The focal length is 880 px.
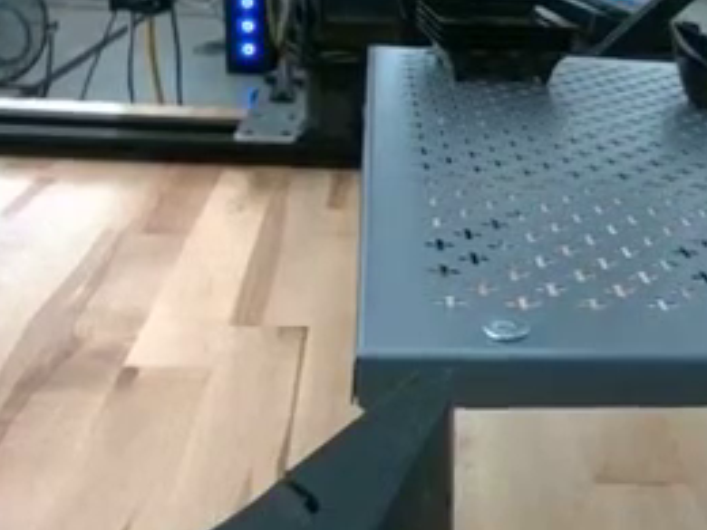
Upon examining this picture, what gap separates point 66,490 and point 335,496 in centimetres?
38.3

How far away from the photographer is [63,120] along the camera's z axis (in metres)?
0.869

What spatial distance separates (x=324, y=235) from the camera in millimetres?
660

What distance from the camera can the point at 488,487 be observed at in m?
0.410

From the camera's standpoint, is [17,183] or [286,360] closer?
[286,360]

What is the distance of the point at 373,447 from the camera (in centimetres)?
8.4

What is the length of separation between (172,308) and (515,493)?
0.847ft

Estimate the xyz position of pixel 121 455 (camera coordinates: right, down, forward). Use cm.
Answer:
(-10.7, 9.0, 44.4)

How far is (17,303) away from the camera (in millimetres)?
584

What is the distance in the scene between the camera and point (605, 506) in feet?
1.290

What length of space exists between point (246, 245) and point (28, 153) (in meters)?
0.300

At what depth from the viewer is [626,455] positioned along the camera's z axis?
423 mm

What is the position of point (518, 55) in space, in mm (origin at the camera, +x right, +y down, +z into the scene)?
(82, -104, 430)

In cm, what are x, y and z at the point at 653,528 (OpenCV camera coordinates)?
(13.5, 11.9, 37.9)

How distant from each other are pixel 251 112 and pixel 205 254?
0.279 metres

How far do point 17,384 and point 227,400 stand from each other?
0.368ft

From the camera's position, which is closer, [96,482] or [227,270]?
[96,482]

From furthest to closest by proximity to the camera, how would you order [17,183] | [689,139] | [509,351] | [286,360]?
[17,183], [286,360], [689,139], [509,351]

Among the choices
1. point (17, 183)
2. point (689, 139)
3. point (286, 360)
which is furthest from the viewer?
point (17, 183)

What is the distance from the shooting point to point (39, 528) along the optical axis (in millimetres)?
409

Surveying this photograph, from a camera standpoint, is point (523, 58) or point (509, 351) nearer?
point (509, 351)

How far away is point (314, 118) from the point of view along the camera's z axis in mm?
776
